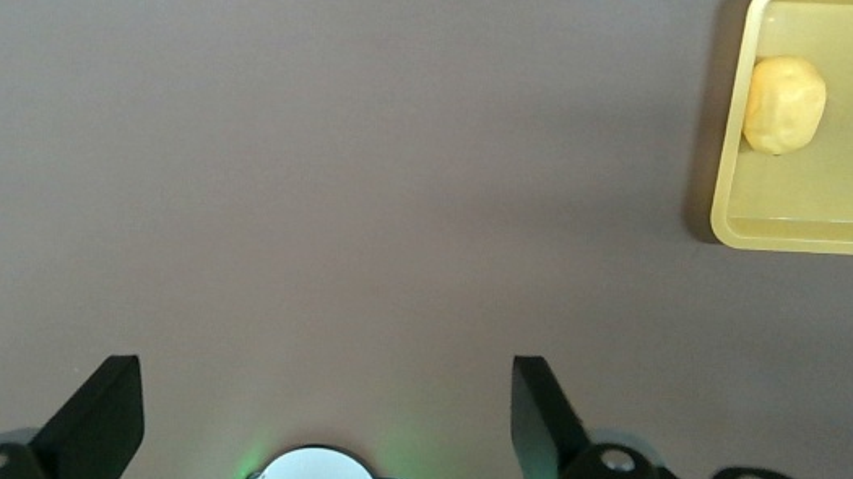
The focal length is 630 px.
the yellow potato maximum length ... 0.088 m
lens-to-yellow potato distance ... 0.554 m
